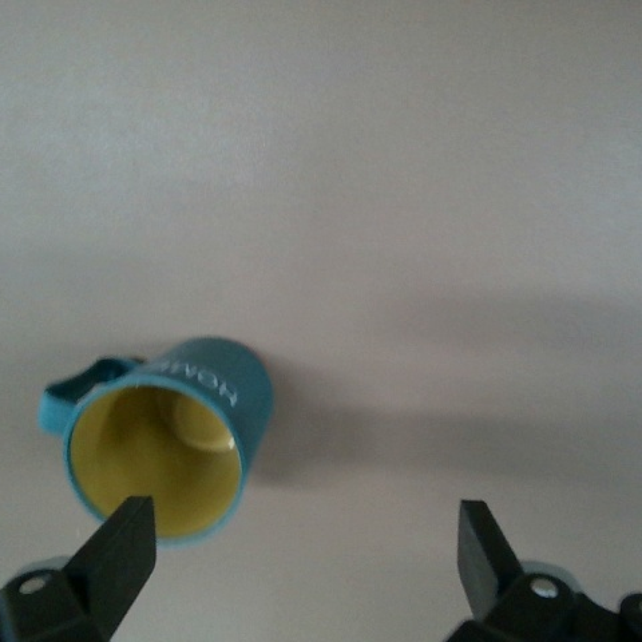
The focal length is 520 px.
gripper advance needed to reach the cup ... 161mm.
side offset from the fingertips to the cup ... Left 99mm.
